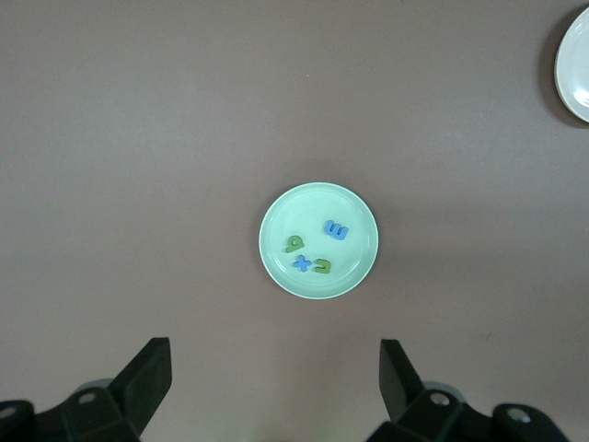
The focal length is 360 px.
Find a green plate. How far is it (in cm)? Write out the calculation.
Location: (317, 258)
Edges: (259, 240), (377, 240)
Size in the image = 377 − 259 = 118 px
True size ≈ 19.9 cm
Depth = focal length × true size ÷ size in the image = 360 × 19.9 ÷ 118 = 60.7 cm
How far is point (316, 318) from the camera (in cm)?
64.8
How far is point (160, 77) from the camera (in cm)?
57.4
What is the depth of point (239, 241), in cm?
62.1
